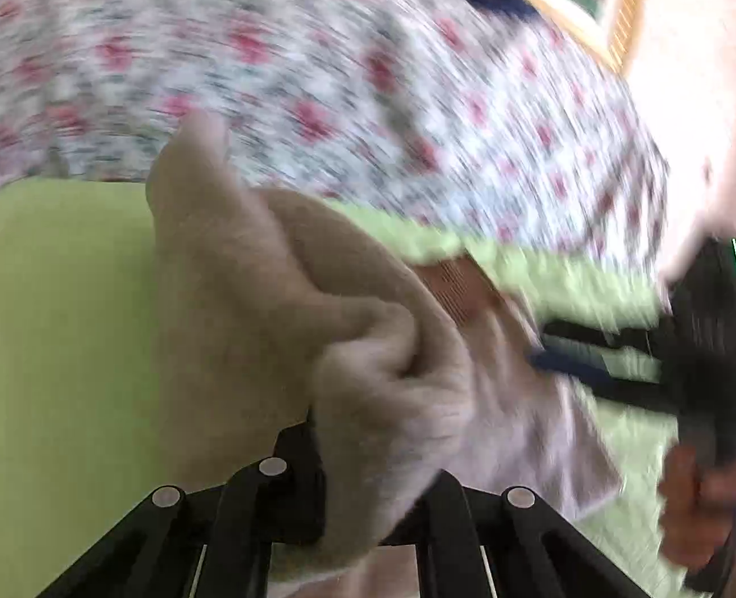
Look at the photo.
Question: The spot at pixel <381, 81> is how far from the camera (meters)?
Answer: 0.338 meters from the camera.

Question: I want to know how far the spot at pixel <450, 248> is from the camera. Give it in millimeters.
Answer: 448 millimeters, roughly.

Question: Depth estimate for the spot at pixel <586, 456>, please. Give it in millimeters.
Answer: Maybe 239 millimeters.

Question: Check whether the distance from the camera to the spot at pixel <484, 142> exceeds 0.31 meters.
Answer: yes

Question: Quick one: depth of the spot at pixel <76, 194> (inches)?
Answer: 10.9 inches or so.

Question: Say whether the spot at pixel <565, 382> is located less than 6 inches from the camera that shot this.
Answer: no

